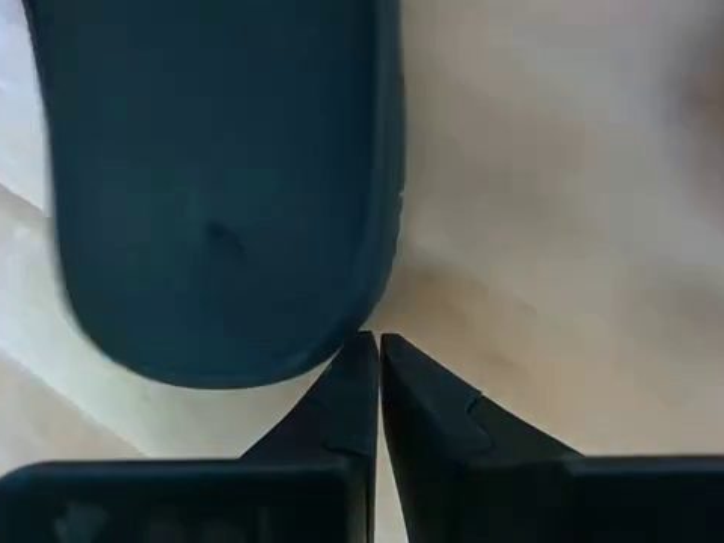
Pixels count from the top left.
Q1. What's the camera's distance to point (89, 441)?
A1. I'd say 14.3 centimetres.

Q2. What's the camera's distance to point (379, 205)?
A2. I'd say 11.5 centimetres.

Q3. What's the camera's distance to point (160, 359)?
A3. I'd say 13.3 centimetres.

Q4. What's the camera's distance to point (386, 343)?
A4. I'd say 10.0 centimetres.

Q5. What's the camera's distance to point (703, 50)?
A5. I'd say 10.1 centimetres.

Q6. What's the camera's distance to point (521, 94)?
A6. I'd say 10.9 centimetres.

